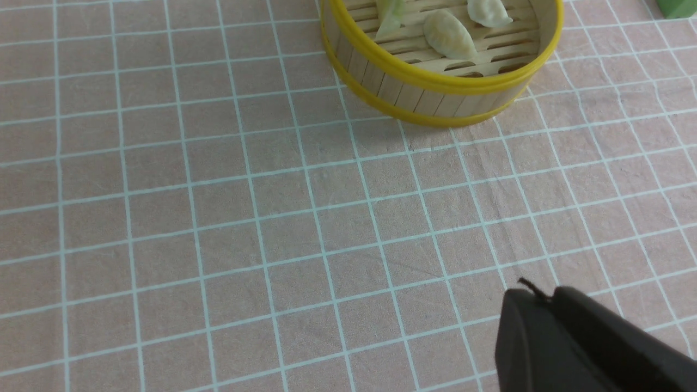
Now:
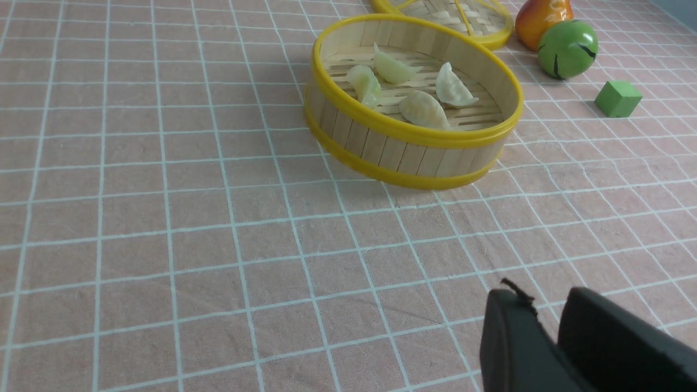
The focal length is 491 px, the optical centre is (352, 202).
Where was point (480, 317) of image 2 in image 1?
[478, 269]
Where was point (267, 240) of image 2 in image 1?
[282, 193]
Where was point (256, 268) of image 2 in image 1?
[271, 223]
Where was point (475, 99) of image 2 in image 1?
[509, 19]
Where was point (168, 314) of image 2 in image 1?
[194, 271]
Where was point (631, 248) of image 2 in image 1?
[646, 191]
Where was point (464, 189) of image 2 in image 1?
[484, 125]
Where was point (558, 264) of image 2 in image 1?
[566, 212]
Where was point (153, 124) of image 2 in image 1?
[164, 55]
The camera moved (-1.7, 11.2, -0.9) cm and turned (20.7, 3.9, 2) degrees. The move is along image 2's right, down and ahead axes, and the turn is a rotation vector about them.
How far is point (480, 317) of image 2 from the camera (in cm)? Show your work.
Match in image 1: (478, 269)
Lens distortion: small
With the camera's turn undone = (478, 269) rotated by (-20.7, -3.9, -2) degrees = (462, 461)
Parallax in y = 461 − 317 = 144 px
Pixels from centre = 461 − 202 = 259 px
Depth = (focal length × move down − pixels from centre × move ahead) / parallax = (491 × 11.2 − 259 × (-0.9)) / 144 = (5499.2 − (-233.1)) / 144 = 5732.3 / 144 = 39.8 cm
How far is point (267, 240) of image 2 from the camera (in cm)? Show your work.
Match in image 1: (282, 193)
Lens distortion: small
With the camera's turn undone = (282, 193) rotated by (-20.7, -3.9, -2) degrees = (245, 382)
Parallax in y = 382 − 240 = 142 px
Pixels from centre = 382 − 202 = 180 px
Depth = (focal length × move down − pixels from centre × move ahead) / parallax = (491 × 11.2 − 180 × (-0.9)) / 142 = (5499.2 − (-162)) / 142 = 5661.2 / 142 = 39.9 cm
